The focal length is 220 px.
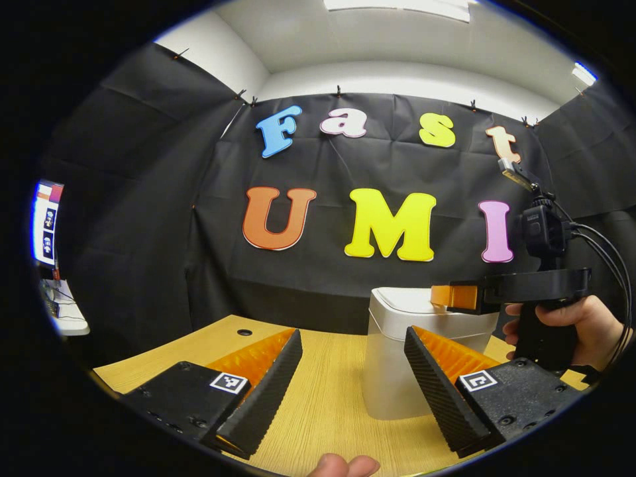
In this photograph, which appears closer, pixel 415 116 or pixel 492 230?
pixel 492 230

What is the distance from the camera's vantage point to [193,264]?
31.45 inches

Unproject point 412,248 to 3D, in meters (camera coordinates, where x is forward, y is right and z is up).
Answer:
(0.734, 0.352, -0.043)

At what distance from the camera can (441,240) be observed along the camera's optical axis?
2.364 feet

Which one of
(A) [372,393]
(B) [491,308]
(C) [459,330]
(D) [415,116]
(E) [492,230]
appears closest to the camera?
(B) [491,308]

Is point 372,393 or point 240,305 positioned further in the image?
point 240,305

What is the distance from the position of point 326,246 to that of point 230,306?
19.80 inches

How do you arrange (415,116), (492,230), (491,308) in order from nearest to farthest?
(491,308) < (492,230) < (415,116)

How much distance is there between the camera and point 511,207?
624mm

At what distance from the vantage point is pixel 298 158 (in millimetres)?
883

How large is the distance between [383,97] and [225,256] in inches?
46.02

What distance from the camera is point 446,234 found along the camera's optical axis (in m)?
0.718

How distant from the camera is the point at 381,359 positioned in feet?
0.814

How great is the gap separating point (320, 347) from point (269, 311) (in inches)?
10.83

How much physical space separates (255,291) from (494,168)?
123.0cm

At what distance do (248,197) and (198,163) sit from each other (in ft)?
1.058

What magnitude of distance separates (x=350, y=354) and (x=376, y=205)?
2.007 ft

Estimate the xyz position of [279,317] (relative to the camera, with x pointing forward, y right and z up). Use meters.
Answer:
(0.764, -0.159, -0.345)

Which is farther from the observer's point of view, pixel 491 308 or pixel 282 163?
pixel 282 163

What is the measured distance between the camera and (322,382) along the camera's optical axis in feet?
1.303

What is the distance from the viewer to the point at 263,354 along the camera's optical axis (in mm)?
108

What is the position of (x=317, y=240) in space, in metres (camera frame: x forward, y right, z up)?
(0.794, -0.004, -0.007)

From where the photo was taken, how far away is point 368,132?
2.781 feet
